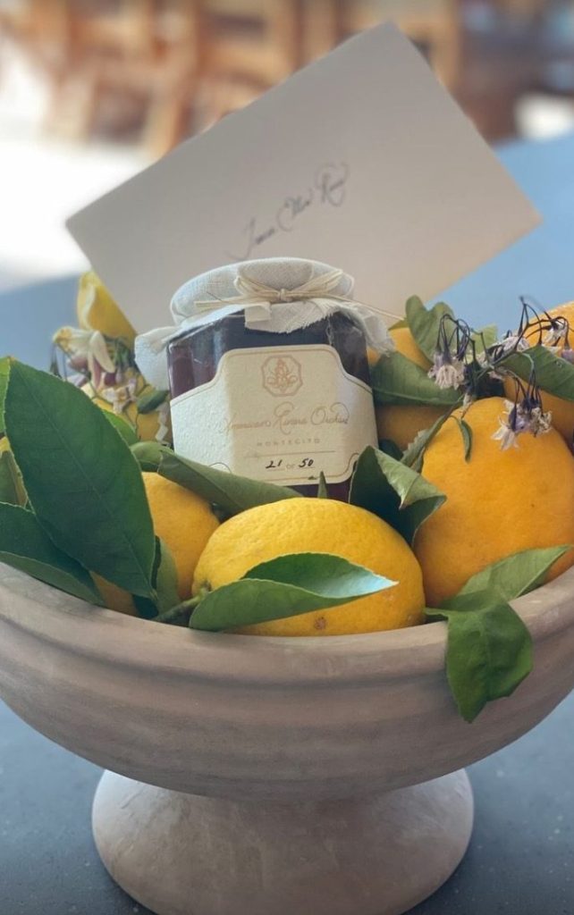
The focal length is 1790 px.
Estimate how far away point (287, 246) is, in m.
0.792
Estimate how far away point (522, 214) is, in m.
0.804
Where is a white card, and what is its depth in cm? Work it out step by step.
Location: (316, 188)
Edge pixels: (75, 236), (493, 155)
Size in the image = sqrt((493 - 75)**2 + (236 - 155)**2) = 426 px
Actual size ~ 19.0 cm
Distance = focal length * actual size / size in the image = 1790 * 19.0 / 426 = 79.8 cm
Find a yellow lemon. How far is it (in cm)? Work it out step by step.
Location: (319, 538)
Edge pixels: (212, 536), (422, 589)
Size in the image = sqrt((422 - 212)**2 + (589 - 536)**2) = 217 px
Actual size ~ 7.3 cm
Distance = focal length * actual size / size in the image = 1790 * 7.3 / 217 = 60.2 cm
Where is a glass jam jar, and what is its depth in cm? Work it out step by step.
Location: (273, 396)
Edge pixels: (168, 365), (375, 425)
Size in the image = sqrt((375 - 168)**2 + (425 - 365)**2) = 216 px
Actual size ~ 8.0 cm
Distance = focal length * actual size / size in the image = 1790 * 8.0 / 216 = 66.3 cm
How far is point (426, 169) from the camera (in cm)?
80.5
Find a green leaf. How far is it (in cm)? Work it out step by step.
Location: (80, 478)
Edge pixels: (16, 363), (145, 595)
Size in the image = sqrt((145 - 16)**2 + (595 - 363)**2) = 265 px
Actual size ~ 8.8 cm
Distance = focal length * actual size / size in the image = 1790 * 8.8 / 265 = 59.4 cm
